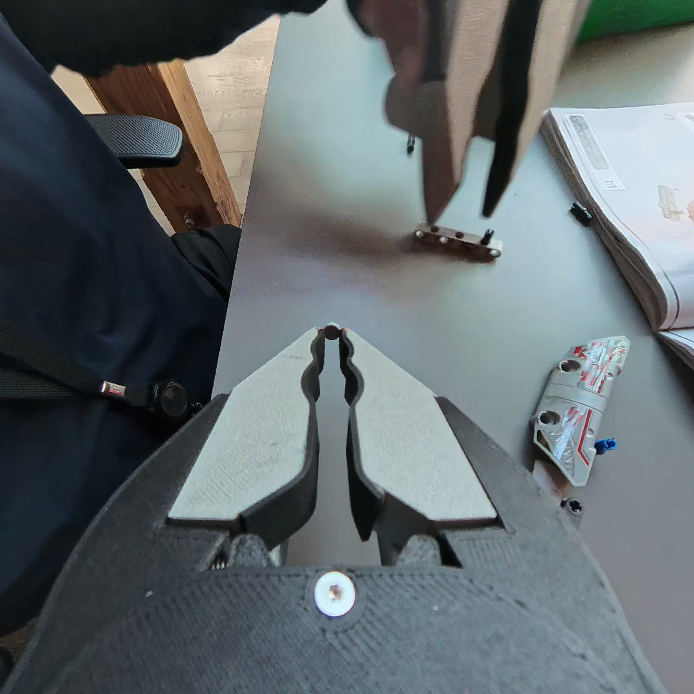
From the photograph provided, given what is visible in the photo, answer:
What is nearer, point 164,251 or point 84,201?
point 84,201

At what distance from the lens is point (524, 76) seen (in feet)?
0.572

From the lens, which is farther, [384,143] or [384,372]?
[384,143]

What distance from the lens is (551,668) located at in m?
0.042

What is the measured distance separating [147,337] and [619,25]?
1.596 ft

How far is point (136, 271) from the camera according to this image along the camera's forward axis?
0.809ft

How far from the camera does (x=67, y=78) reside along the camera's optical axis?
1721mm

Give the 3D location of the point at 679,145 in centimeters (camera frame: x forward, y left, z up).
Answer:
(25.9, -23.8, 14.3)

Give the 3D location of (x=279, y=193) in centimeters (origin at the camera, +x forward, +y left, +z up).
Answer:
(25.1, 5.0, 11.2)

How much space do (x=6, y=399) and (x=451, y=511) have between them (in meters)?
0.205

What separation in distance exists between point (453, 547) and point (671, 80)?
43.0 cm

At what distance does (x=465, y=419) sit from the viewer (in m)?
0.089

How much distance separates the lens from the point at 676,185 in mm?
236

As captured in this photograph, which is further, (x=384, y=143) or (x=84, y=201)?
(x=384, y=143)

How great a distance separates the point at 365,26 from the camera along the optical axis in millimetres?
194

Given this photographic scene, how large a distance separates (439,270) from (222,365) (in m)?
0.144

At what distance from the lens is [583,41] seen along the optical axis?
0.334m

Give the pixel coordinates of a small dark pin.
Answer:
(332, 331)
